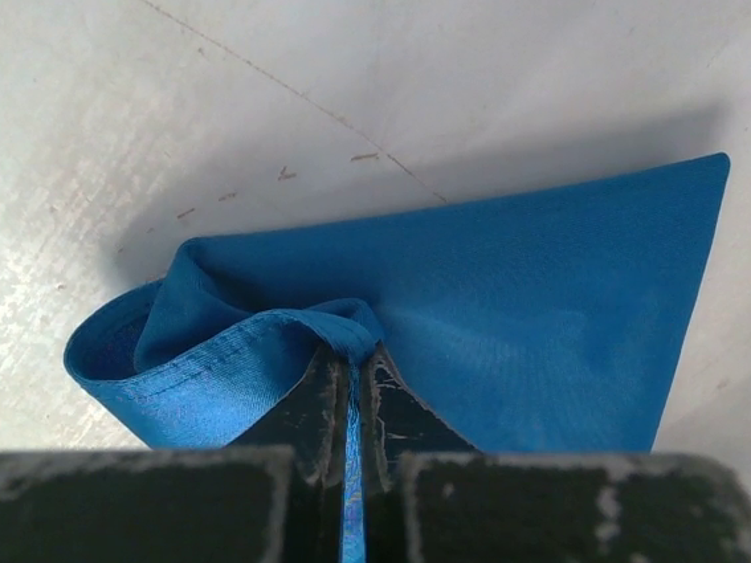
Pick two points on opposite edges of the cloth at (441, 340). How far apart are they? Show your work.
Actual size ≈ 16.9 cm
Opposite edges: (93, 396), (695, 300)
Size in pixels = √((695 − 93)² + (396 − 300)²) = 610 px
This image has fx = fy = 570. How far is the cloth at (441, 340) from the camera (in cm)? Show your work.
Depth = focal length × actual size ÷ size in pixels = 570 × 16.9 ÷ 610 = 15.8 cm
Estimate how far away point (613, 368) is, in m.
0.184
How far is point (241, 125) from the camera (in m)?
0.129
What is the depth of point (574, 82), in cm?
13.4
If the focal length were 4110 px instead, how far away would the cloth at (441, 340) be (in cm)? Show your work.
Depth = focal length × actual size ÷ size in pixels = 4110 × 16.9 ÷ 610 = 113.9 cm
